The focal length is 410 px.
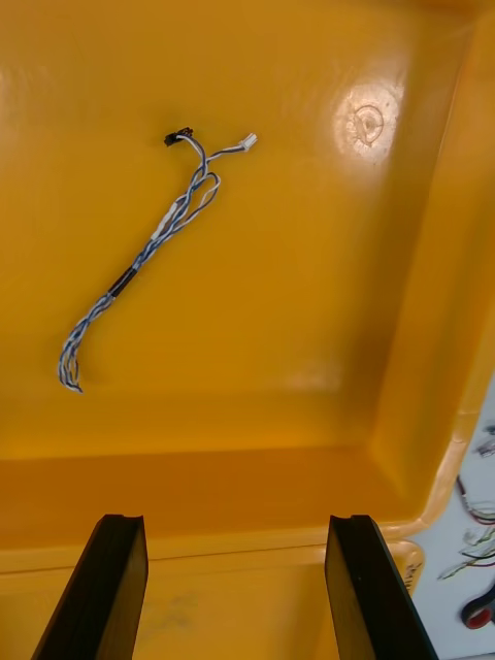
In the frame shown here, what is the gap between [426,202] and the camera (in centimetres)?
24.0

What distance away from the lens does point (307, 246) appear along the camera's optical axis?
23.8 centimetres

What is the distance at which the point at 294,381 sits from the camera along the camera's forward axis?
273 millimetres

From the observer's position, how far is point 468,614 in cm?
42.4

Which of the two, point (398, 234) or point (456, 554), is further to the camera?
point (456, 554)

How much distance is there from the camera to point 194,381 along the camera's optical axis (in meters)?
0.260

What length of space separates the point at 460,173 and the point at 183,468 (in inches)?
9.59

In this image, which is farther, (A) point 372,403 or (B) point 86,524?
(A) point 372,403

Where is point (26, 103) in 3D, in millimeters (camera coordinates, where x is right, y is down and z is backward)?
(-100, -106, -189)

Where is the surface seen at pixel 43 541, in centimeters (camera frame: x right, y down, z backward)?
(-10.4, 11.4, -21.6)

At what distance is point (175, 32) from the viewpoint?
0.616 ft

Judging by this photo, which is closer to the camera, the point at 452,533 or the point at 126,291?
the point at 126,291

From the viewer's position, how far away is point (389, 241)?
246mm

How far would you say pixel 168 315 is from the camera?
0.240 meters

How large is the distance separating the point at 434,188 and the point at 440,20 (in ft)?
0.269

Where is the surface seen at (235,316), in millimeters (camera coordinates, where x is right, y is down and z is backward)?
(-2, -8, -247)

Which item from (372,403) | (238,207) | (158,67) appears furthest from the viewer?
(372,403)

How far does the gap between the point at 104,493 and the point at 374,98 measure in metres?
0.273

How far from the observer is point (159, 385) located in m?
0.257

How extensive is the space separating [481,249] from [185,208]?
0.157 m

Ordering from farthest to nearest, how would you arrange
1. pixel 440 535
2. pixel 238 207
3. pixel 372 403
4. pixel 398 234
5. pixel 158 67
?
pixel 440 535
pixel 372 403
pixel 398 234
pixel 238 207
pixel 158 67

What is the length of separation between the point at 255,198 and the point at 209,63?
0.067 meters

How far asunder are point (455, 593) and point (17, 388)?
45.0 centimetres
